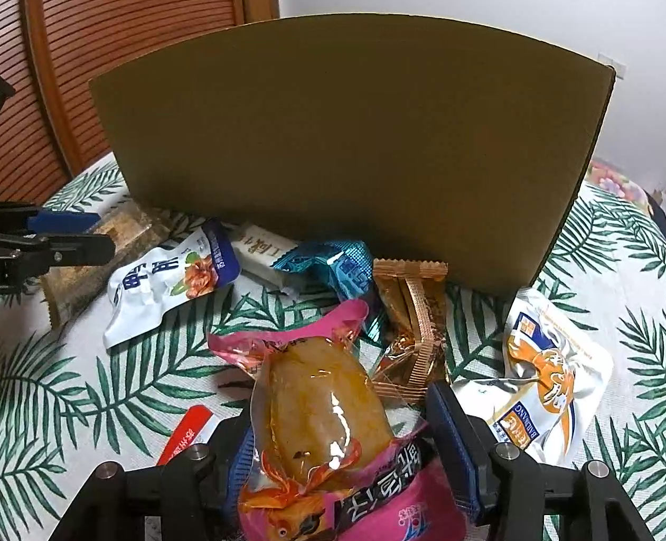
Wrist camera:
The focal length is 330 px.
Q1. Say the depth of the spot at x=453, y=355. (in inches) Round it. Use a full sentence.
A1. The range from the camera to the spot at x=453, y=355 is 5 inches.

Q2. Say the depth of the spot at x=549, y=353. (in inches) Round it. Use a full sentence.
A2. The range from the camera to the spot at x=549, y=353 is 4 inches.

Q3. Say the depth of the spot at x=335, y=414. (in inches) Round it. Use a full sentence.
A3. The range from the camera to the spot at x=335, y=414 is 3 inches.

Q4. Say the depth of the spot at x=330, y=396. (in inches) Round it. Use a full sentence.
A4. The range from the camera to the spot at x=330, y=396 is 3 inches.

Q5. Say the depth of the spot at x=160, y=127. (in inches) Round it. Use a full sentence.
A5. The range from the camera to the spot at x=160, y=127 is 7 inches.

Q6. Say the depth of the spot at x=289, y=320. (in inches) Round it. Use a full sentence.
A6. The range from the camera to the spot at x=289, y=320 is 6 inches.

